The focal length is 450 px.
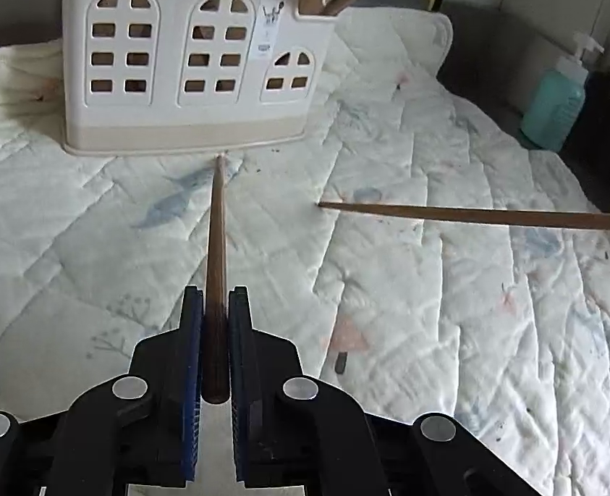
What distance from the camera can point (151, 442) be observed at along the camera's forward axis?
0.072 meters

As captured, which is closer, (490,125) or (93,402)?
(93,402)

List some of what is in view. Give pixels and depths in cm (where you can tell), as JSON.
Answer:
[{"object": "white utensil holder", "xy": [193, 60], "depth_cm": 25.7}, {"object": "wooden chopstick", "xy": [216, 227]}]

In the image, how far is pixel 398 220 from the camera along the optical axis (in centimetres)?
31.0

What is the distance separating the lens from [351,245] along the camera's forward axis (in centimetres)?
27.9

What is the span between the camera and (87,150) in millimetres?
272

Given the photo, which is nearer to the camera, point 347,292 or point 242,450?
point 242,450

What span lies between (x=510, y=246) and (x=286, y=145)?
19.6 centimetres

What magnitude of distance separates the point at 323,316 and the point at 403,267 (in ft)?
0.232

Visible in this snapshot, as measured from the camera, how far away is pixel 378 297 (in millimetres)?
254

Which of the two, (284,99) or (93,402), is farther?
(284,99)

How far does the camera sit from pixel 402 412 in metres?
0.205

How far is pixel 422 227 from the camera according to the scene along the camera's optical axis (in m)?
0.313

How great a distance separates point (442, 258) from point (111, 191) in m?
0.220

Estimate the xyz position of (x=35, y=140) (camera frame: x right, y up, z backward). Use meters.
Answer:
(-0.188, 0.073, -0.266)

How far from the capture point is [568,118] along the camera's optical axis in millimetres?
492

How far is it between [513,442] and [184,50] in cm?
29.7

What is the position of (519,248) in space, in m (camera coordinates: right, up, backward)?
(0.172, -0.005, -0.327)
